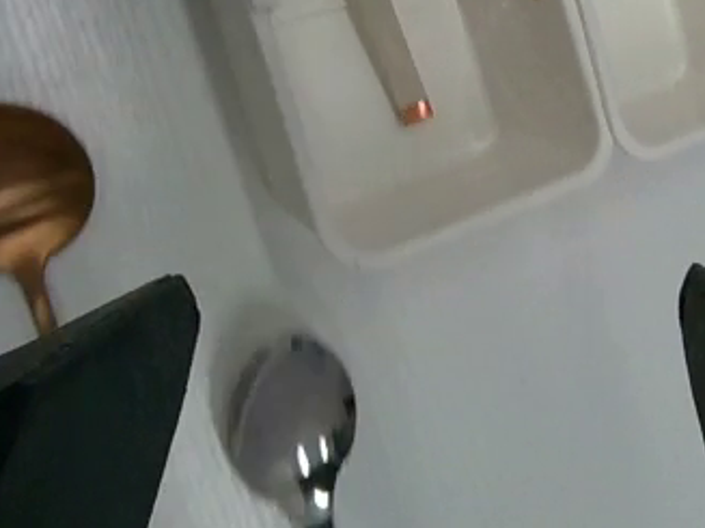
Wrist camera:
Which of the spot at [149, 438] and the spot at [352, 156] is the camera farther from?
the spot at [352, 156]
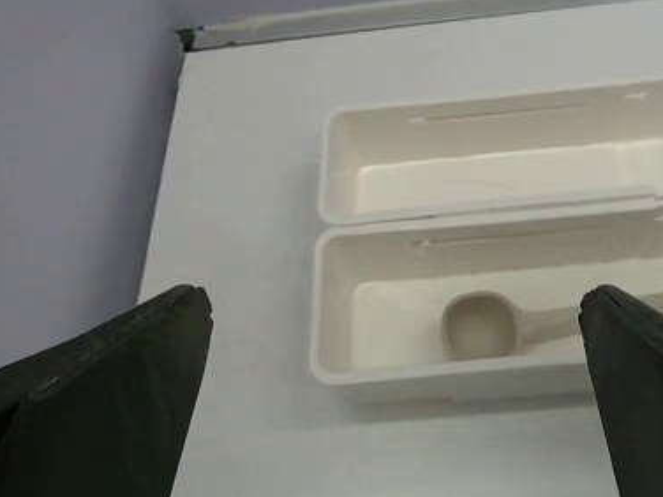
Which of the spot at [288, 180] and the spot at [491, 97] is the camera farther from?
the spot at [288, 180]
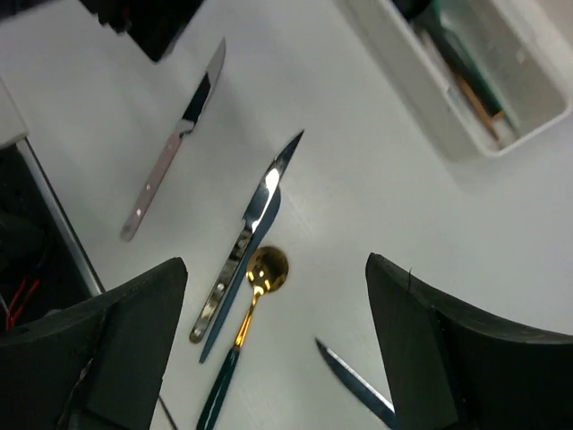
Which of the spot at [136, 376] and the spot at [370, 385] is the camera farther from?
the spot at [370, 385]
